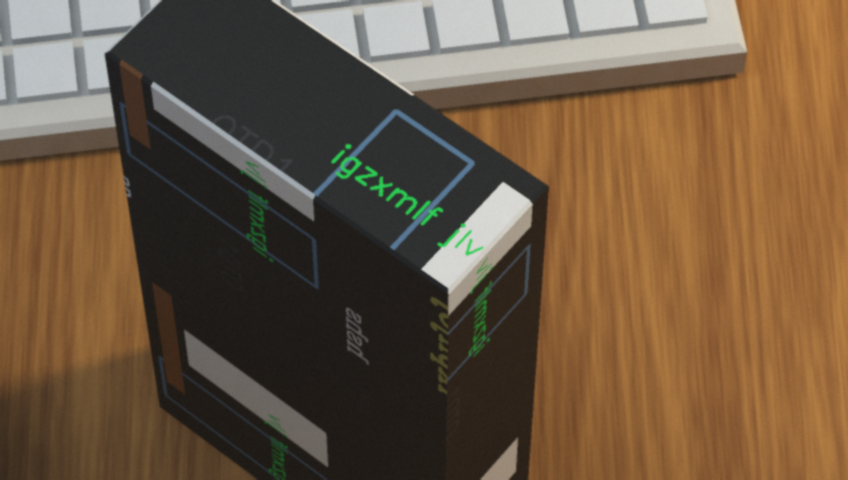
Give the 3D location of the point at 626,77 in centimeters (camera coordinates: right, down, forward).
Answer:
(5.5, -4.4, 82.7)

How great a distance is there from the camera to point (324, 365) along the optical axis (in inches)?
27.00

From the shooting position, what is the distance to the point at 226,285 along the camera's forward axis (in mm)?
691

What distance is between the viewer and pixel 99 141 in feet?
2.682

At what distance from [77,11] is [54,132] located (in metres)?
0.038

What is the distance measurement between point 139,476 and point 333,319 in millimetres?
129

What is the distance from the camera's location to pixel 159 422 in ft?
2.561

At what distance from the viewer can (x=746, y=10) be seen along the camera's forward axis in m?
0.847

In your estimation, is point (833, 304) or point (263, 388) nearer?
point (263, 388)

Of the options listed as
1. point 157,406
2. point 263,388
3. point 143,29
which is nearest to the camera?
point 143,29

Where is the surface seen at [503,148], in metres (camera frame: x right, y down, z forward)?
(0.021, -0.025, 0.823)

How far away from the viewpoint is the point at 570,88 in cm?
82.8

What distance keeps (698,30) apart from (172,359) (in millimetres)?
178

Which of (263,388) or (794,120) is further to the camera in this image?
(794,120)

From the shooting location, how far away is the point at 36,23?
32.41 inches

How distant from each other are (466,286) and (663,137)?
0.216 m

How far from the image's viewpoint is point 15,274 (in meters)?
0.803

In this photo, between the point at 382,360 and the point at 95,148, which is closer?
the point at 382,360

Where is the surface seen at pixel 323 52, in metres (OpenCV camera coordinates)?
(-0.021, -0.040, 0.643)

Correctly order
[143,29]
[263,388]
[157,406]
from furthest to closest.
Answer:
[157,406] > [263,388] > [143,29]

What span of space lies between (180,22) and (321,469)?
13.7 cm

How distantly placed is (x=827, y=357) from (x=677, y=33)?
100 mm

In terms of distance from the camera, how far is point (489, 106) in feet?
2.724
